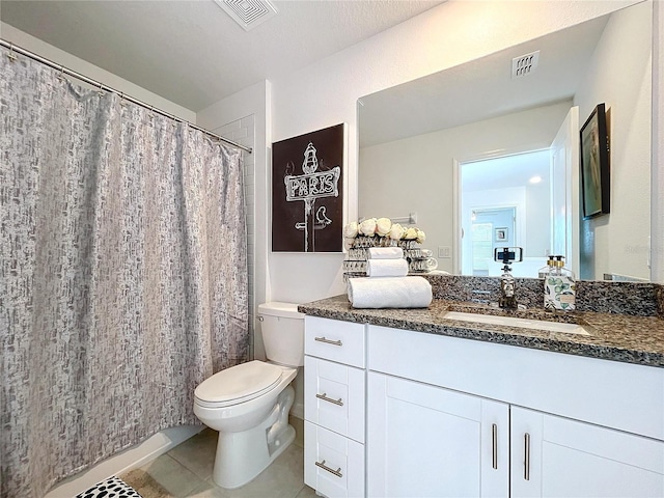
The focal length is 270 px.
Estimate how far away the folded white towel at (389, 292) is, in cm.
109.4
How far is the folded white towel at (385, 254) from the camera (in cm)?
122.9
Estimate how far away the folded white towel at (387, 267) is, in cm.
118.4
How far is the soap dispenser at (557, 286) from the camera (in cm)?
103.6
